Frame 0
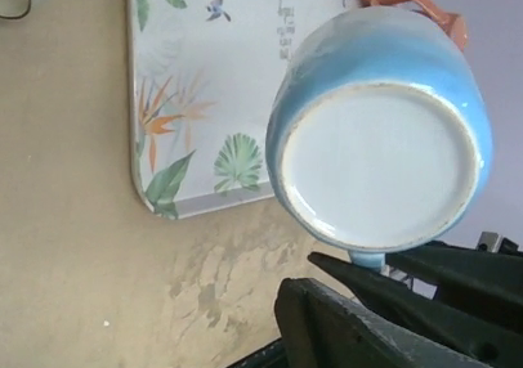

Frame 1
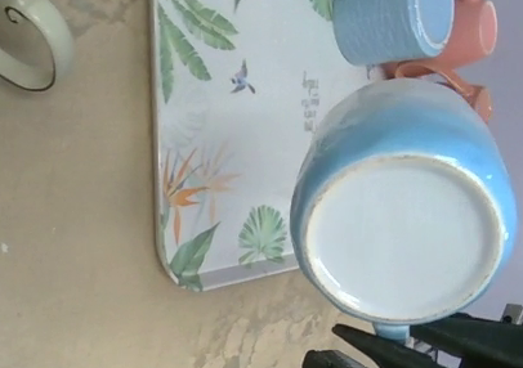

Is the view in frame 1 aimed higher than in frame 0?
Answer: yes
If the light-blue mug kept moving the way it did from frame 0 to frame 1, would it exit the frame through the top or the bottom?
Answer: the bottom
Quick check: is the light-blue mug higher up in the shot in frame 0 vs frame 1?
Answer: yes
